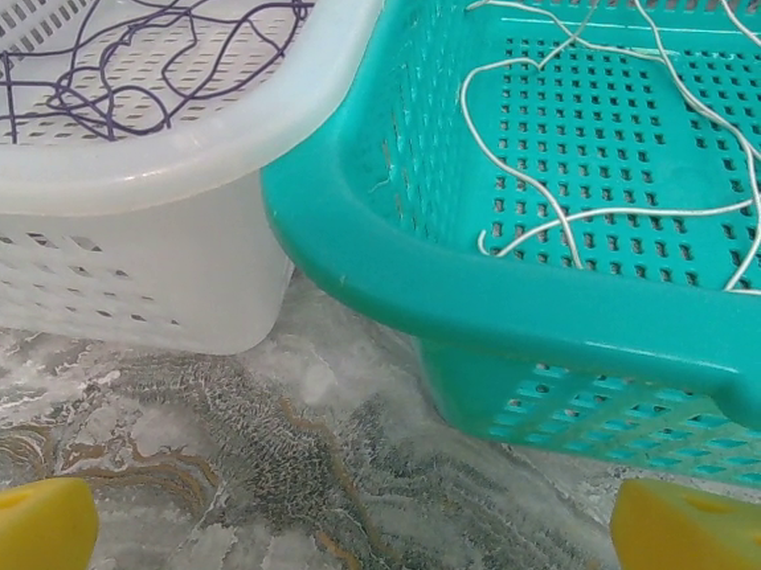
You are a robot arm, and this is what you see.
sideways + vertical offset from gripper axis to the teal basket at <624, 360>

Roughly 1.2 inches to the right and 1.7 inches up.

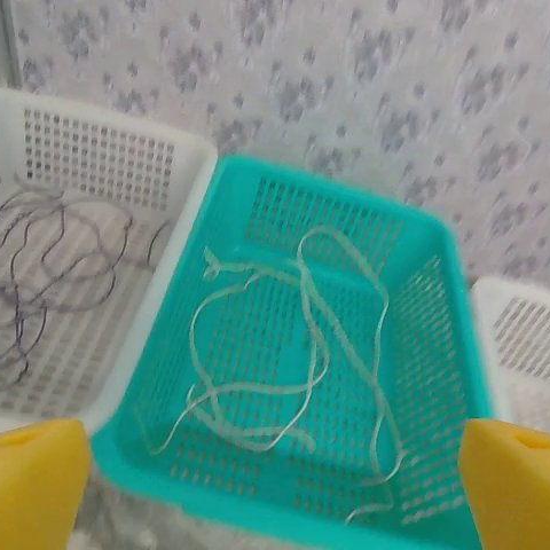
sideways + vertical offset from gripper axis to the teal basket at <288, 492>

Roughly 0.5 inches to the right and 9.3 inches down.

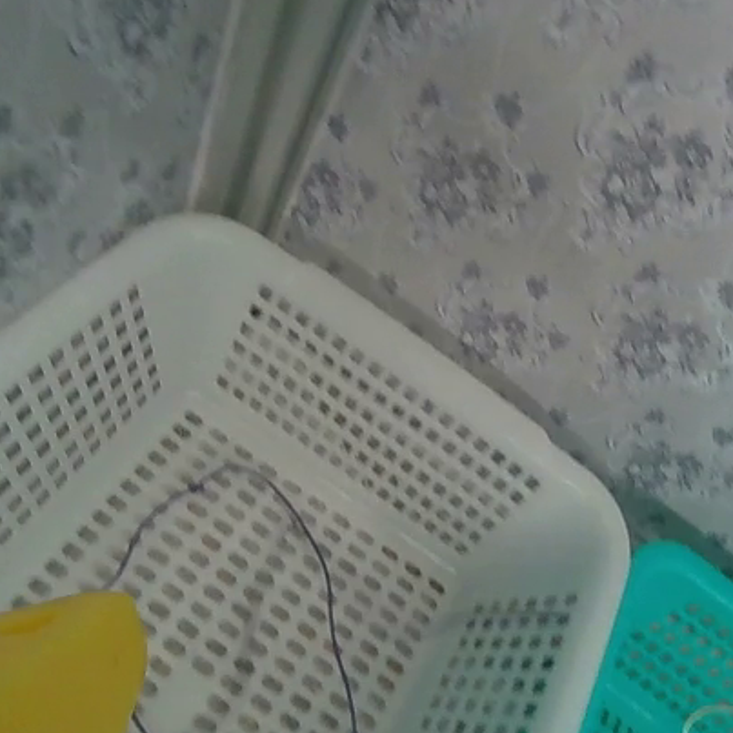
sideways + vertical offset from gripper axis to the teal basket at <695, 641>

Roughly 4.5 inches to the right and 8.7 inches down.

